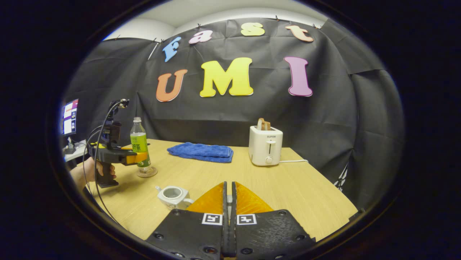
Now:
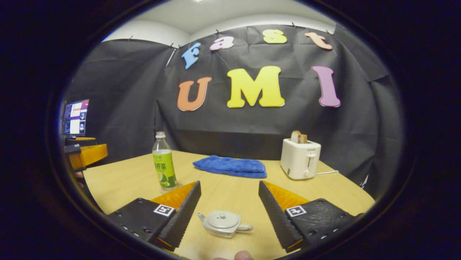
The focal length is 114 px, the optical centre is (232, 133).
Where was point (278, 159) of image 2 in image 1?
[247, 145]
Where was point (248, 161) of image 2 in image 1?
[217, 147]
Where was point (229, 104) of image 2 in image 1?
[201, 94]
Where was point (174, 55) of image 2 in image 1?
[155, 49]
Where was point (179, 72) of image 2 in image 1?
[159, 65]
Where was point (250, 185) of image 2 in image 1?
[213, 168]
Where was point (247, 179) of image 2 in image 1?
[213, 163]
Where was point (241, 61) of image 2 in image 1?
[215, 53]
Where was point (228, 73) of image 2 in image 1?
[202, 65]
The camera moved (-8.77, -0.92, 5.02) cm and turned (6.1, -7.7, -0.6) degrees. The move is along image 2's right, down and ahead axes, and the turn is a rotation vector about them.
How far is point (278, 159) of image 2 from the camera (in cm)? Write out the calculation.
Same point in image 1: (247, 145)
Lens distortion: too large to triangulate
Depth by eye ≈ 63.9 cm
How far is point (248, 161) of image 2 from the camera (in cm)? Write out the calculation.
Same point in image 1: (217, 147)
Lens distortion: too large to triangulate
Depth by eye ≈ 57.8 cm
